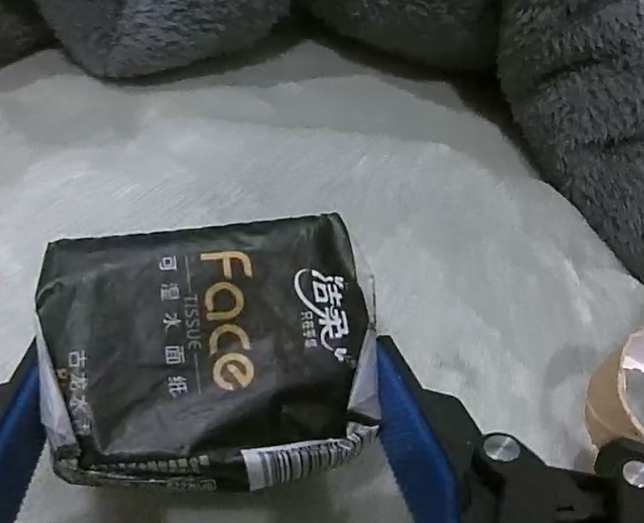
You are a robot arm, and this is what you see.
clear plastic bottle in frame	0
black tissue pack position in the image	(205, 366)
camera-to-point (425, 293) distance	7.4 in
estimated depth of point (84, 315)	3.6 in
